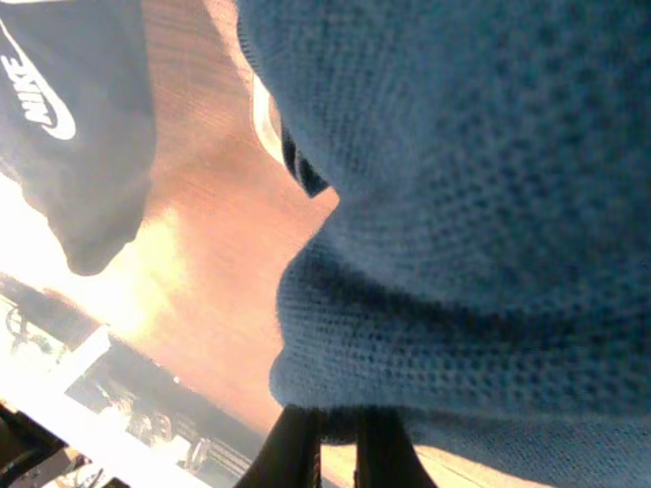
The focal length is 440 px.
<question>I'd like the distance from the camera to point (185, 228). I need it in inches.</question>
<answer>Approximately 10.6 inches</answer>
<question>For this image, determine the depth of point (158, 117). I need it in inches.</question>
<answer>Approximately 8.9 inches</answer>
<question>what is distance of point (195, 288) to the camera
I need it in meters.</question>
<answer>Approximately 0.302 meters</answer>
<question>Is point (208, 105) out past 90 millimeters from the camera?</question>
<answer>Yes</answer>
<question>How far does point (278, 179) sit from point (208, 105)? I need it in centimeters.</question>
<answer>Approximately 4.8 centimeters</answer>
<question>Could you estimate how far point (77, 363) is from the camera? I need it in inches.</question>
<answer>Approximately 17.0 inches</answer>
